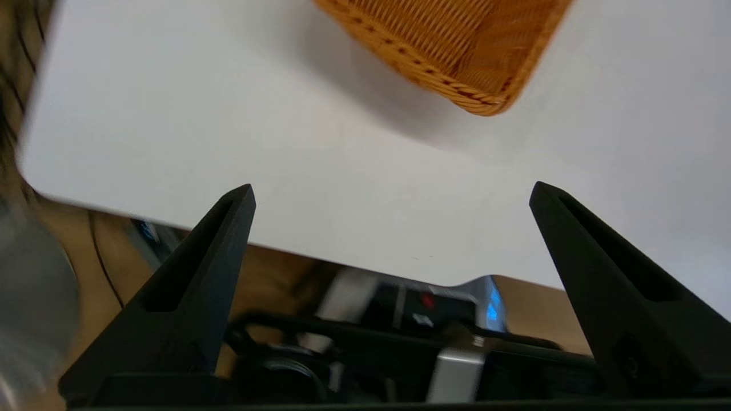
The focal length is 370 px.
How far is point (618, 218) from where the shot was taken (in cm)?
41.4

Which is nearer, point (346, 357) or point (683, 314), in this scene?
point (683, 314)

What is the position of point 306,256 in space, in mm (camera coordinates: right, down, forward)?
(-61, 43, 348)

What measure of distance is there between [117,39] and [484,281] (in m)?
0.406

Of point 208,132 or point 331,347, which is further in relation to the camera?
point 331,347

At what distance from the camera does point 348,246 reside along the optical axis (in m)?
0.354

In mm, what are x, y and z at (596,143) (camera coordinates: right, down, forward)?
(249, -74, 404)

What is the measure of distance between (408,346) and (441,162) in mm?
195

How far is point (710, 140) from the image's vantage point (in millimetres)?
434

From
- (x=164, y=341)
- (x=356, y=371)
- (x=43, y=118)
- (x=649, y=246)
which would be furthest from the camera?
(x=649, y=246)

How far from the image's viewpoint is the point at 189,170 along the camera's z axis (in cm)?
32.2

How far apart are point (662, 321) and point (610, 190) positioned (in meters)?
0.403

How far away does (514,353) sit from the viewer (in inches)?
16.17

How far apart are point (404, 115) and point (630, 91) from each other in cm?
26.7

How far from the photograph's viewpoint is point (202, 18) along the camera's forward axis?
1.041 feet

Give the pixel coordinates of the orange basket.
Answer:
[456,52]

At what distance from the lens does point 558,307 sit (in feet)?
1.444

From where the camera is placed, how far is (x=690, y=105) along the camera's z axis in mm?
425
